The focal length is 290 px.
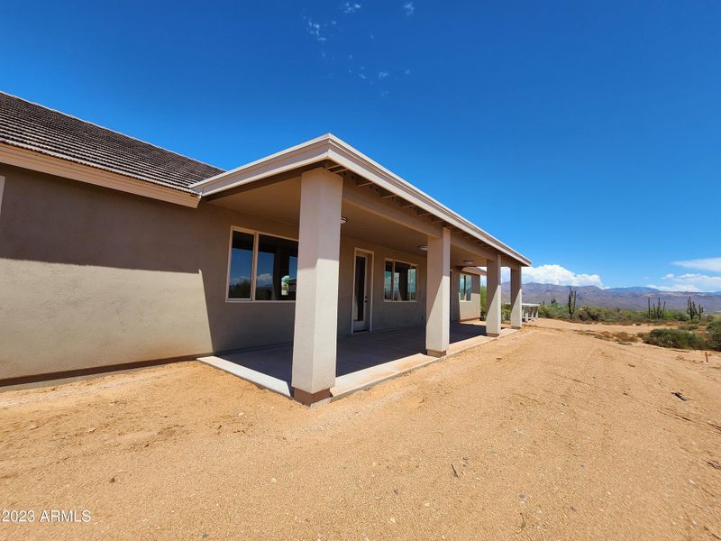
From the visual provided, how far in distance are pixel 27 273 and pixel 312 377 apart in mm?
4036

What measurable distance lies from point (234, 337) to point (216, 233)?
2.19 meters

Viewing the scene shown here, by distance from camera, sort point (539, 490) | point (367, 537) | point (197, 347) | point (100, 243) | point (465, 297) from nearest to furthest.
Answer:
point (367, 537) → point (539, 490) → point (100, 243) → point (197, 347) → point (465, 297)

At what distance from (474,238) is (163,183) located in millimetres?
7367

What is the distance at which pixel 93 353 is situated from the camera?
14.1 feet

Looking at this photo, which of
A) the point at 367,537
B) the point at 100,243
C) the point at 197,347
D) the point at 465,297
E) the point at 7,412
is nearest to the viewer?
the point at 367,537

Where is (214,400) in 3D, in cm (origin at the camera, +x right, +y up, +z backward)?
(-189, -169, -371)

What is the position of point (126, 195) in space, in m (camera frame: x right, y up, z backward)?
(-3.81, 1.23, -4.66)

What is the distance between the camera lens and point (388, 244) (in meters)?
9.72

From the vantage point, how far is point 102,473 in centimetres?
223

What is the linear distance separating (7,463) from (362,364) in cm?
430

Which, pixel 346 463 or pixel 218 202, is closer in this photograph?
pixel 346 463

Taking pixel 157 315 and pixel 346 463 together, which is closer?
pixel 346 463

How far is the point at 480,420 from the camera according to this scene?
3.45 metres

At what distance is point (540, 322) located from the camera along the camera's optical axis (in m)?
17.8

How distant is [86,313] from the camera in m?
4.23

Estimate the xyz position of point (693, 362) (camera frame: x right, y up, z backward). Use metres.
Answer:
(9.08, -2.49, -7.80)

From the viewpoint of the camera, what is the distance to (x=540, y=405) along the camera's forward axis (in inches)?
158

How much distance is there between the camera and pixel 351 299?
8.88 meters

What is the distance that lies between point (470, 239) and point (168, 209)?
7.49m

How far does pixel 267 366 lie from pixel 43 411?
106 inches

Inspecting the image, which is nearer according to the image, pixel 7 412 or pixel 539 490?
pixel 539 490

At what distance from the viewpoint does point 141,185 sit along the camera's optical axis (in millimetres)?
4648
